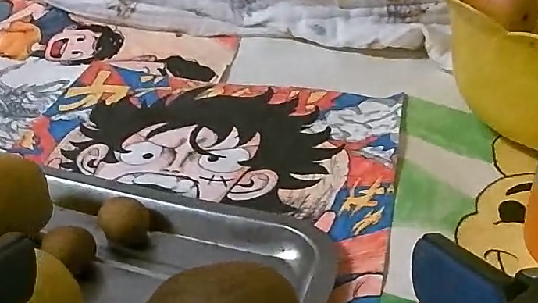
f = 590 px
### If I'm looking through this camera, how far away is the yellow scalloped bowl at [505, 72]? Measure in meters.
0.332m

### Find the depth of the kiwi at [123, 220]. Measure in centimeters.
30.4cm

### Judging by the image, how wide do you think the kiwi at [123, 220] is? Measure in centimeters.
2.9cm

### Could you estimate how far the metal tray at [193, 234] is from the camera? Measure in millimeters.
315mm

